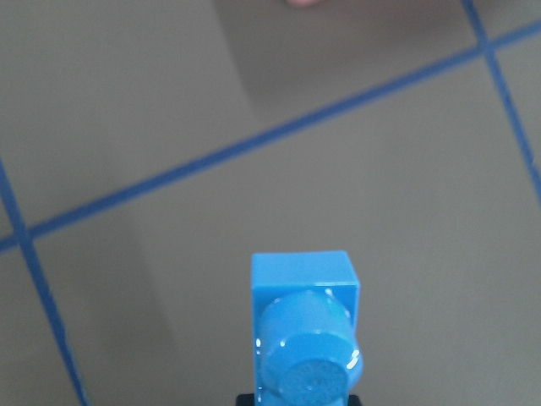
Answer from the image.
Is the spot at pixel (267,185) nearer than 600 millimetres to the camera or not? Answer yes or no.
Answer: Yes.
How far is the spot at pixel (244,123) from me, looking through this camera (millimeters)? Digits only.
Answer: 334
Tell me the distance from the viewpoint to the spot at pixel (310,96). In millimeters, please. Digits only.
Answer: 340
please estimate depth for the spot at pixel (526,151)
In millimeters, please. Digits only.
Answer: 370
Please report the distance between the lens and the spot at pixel (219,58). In millimeters, please. Digits only.
Answer: 333
